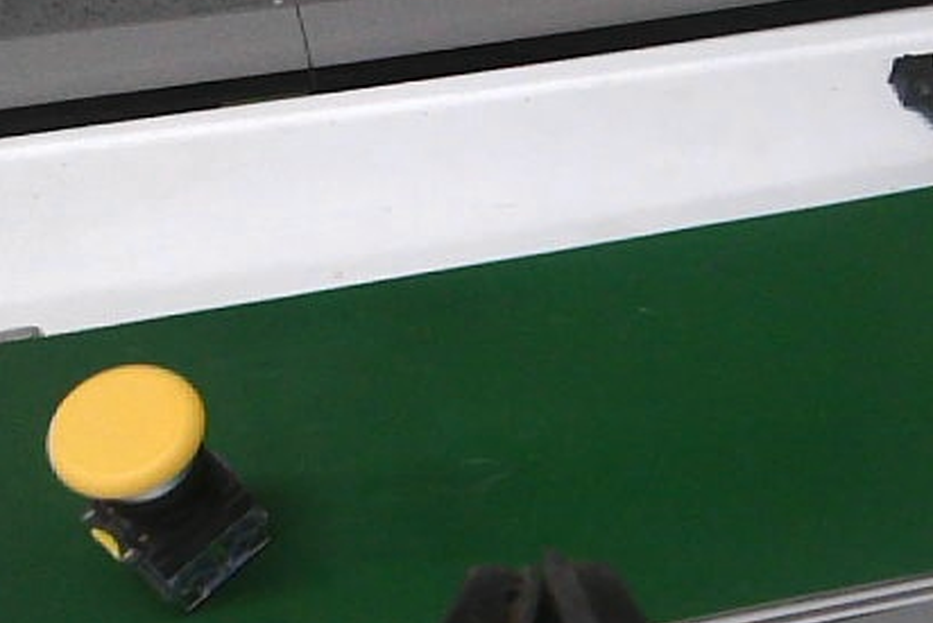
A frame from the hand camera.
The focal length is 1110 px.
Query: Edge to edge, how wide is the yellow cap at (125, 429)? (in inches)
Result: Close to 1.5 inches.
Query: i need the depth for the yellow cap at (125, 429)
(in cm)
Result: Estimated at 28.9 centimetres.
